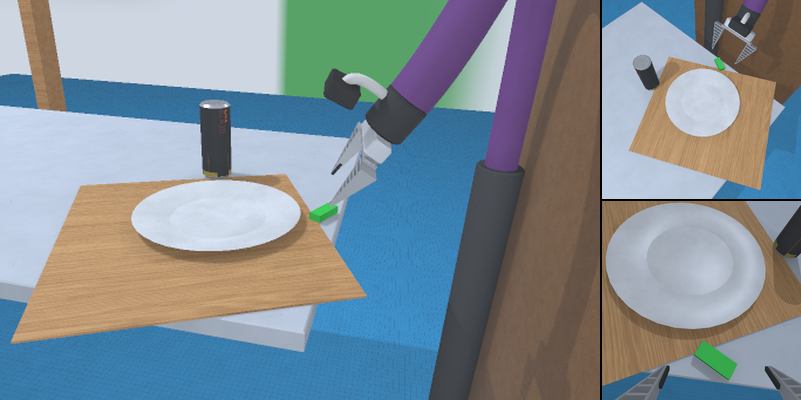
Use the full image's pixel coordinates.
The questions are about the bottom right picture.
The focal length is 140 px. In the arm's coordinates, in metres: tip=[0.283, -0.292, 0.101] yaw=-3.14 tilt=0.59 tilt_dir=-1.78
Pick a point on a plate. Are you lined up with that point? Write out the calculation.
Plate: at (685, 265)
Going straight down, the gripper lands at: (708, 367)
Error right in the image ≈ -0.038 m
Error up in the image ≈ 0.144 m
Image right, in the arm's axes = (cos(yaw), sin(yaw)) = (cos(-3.14), sin(-3.14)) = (-1.000, -0.002)
Image up, in the arm's axes = (-sin(yaw), cos(yaw)) = (0.002, -1.000)
Move = error right × image right + error up × image up = -0.038 × (-1.000, -0.002) + 0.144 × (0.002, -1.000) = (0.038, -0.144) m
Target = tip + move = (0.283, -0.292) + (0.038, -0.144) = (0.321, -0.436) m
Distance to move = √(0.038² + (-0.144)²) = 0.149 m
Lined up (within 0.02 m)? 0.149 ≥ 0.02, so no
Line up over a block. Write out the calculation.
Block: at (715, 360)
Going straight down, the gripper lands at: (708, 367)
Error right in the image ≈ 0.007 m
Error up in the image ≈ 0.008 m
Image right, in the arm's axes = (cos(yaw), sin(yaw)) = (cos(-3.14), sin(-3.14)) = (-1.000, -0.002)
Image up, in the arm's axes = (-sin(yaw), cos(yaw)) = (0.002, -1.000)
Move = error right × image right + error up × image up = 0.007 × (-1.000, -0.002) + 0.008 × (0.002, -1.000) = (-0.007, -0.008) m
Target = tip + move = (0.283, -0.292) + (-0.007, -0.008) = (0.276, -0.300) m
Distance to move = √((-0.007)² + (-0.008)²) = 0.011 m
Lined up before the move (within 0.02 m)? 0.011 < 0.02, so yes
